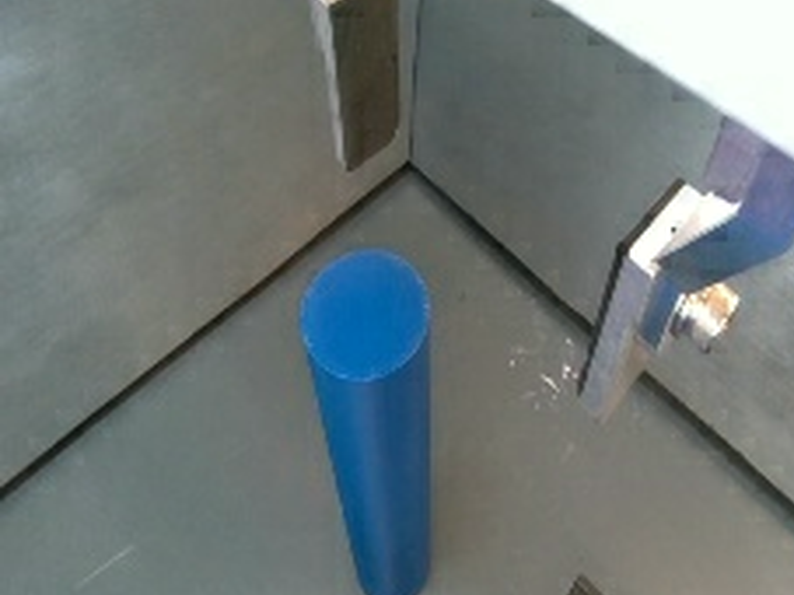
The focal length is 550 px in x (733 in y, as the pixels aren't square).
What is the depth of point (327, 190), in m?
0.396
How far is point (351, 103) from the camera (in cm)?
13.6
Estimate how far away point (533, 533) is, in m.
0.298
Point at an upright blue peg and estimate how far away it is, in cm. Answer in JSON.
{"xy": [376, 435], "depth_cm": 17.4}
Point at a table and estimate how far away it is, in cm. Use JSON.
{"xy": [176, 575], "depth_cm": 28.5}
